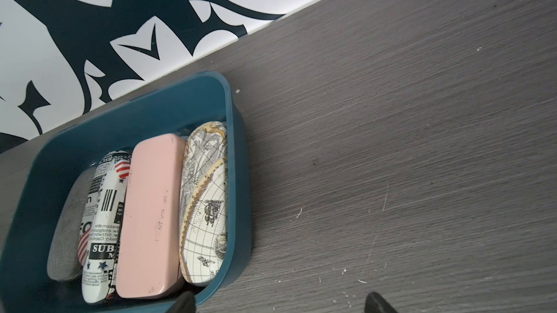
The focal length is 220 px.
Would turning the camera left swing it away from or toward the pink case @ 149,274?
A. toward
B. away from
A.
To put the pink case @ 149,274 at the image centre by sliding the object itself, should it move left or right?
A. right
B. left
A.
